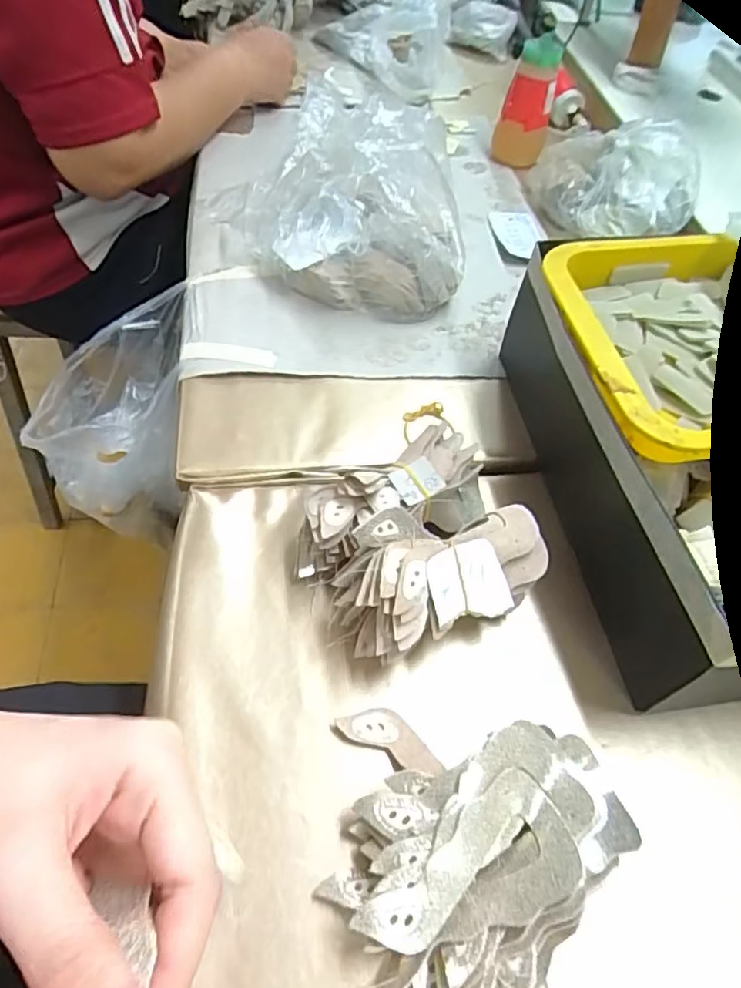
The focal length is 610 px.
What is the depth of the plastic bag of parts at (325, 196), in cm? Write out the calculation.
Endpoints: (289, 145), (461, 283)
Real span: about 21.5 cm
Span in the image = sqrt((461 - 289)^2 + (283 - 145)^2) = 221 px
Depth = focal length * real span / span in the image = 610 * 21.5 / 221 = 59.3 cm
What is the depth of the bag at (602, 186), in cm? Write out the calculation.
Endpoints: (525, 185), (700, 177)
Real span: about 19.3 cm
Span in the image = sqrt((700 - 525)^2 + (185 - 177)^2) = 175 px
Depth = focal length * real span / span in the image = 610 * 19.3 / 175 = 67.3 cm
